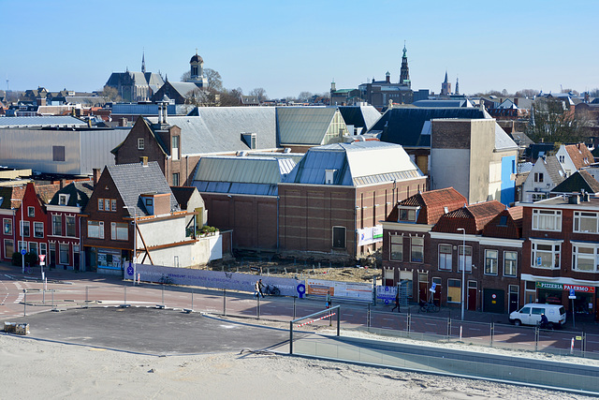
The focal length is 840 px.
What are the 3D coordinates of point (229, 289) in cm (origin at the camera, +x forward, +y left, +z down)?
(6706, 560, 721)

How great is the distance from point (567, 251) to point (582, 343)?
30.4ft

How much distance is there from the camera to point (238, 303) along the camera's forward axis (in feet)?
204

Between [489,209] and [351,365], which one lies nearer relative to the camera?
[351,365]

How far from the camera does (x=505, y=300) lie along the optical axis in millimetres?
58500

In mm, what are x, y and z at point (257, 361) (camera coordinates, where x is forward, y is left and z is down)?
(47719, 2379, 9195)

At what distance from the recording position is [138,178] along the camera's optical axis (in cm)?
7644

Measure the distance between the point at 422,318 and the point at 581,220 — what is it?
12428mm

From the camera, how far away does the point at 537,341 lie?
50.2 meters

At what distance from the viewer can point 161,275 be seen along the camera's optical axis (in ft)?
229

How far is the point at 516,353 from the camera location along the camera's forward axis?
153 feet

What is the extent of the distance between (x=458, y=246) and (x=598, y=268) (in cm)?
979

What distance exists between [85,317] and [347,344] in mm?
19531

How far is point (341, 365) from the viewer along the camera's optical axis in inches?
1876

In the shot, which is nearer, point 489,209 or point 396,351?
point 396,351

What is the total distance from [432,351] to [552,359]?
258 inches

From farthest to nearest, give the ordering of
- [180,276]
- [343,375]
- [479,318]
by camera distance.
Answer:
[180,276], [479,318], [343,375]

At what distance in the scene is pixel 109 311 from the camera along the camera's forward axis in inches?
2346

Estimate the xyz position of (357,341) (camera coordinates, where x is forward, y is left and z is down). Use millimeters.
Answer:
(50938, -3566, 8616)

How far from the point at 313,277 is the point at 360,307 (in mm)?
14065

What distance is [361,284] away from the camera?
62312 mm

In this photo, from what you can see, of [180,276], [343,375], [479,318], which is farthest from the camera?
[180,276]

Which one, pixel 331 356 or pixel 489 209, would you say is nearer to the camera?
pixel 331 356
